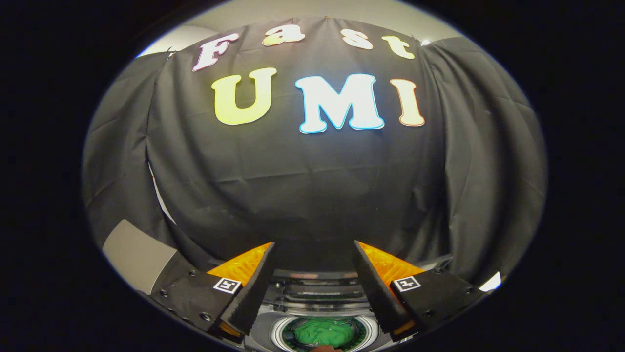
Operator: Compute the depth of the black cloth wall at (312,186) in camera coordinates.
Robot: approximately 27.3 inches
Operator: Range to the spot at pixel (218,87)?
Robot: approximately 20.2 inches
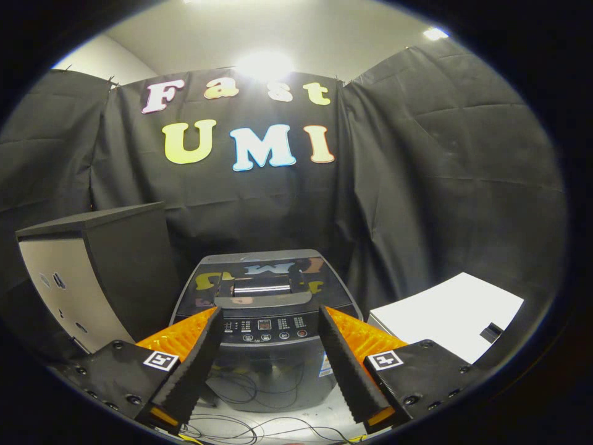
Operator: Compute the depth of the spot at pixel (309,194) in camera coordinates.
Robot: approximately 45.4 inches
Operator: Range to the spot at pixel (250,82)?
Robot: approximately 40.1 inches
